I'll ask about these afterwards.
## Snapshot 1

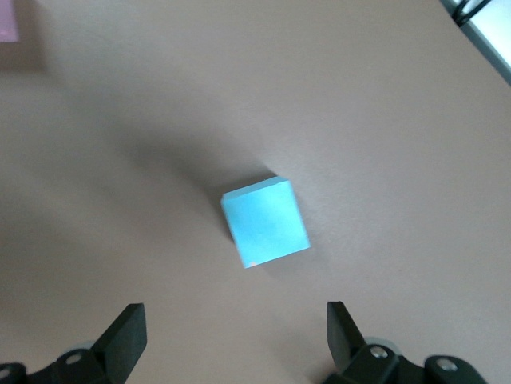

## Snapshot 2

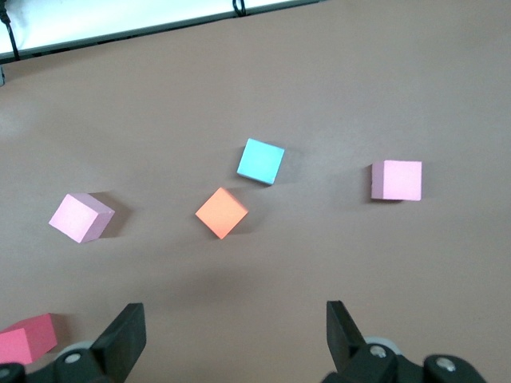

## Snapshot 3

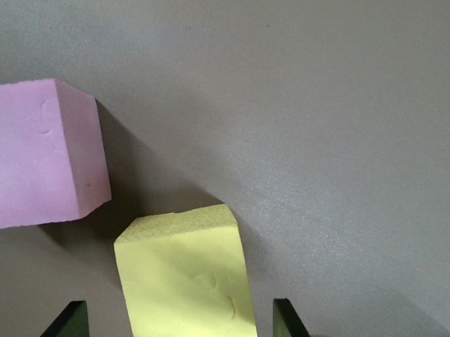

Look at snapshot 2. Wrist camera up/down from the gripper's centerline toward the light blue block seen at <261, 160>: up
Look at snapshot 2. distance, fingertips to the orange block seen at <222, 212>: 0.33 m
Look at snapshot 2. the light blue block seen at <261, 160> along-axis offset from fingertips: 0.34 m
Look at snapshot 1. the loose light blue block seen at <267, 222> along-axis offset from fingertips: 0.10 m
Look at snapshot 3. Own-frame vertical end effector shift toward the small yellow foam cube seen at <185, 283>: up
